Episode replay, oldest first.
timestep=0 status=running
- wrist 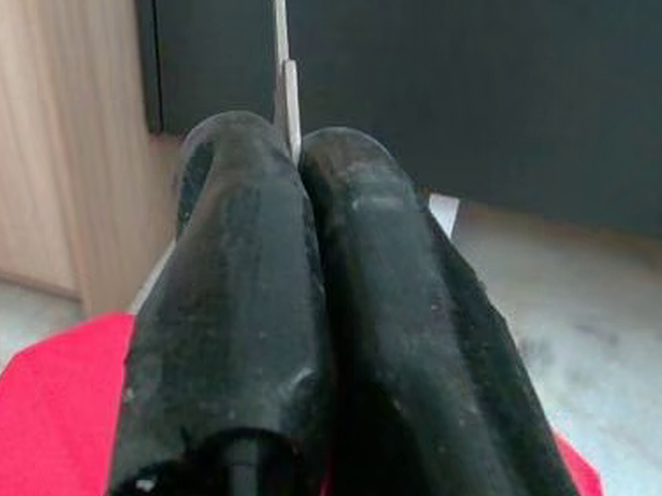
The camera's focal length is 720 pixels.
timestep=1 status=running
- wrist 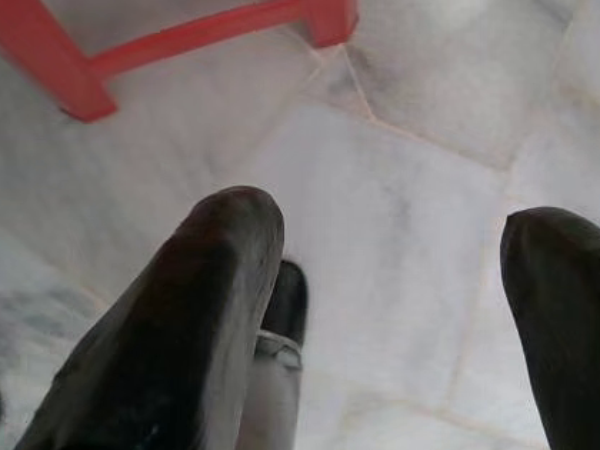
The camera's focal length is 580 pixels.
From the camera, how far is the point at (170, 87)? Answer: Roughly 0.630 m from the viewpoint.
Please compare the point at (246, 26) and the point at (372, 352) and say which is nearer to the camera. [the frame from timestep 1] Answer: The point at (246, 26), by the look of it.
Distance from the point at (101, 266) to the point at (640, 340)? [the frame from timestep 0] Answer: About 0.682 m, straight-line.
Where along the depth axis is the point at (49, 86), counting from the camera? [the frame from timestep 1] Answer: Maybe 0.507 m.
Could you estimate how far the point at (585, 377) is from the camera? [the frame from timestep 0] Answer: The depth is 0.910 m.
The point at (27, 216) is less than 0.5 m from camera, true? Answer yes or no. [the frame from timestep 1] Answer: no
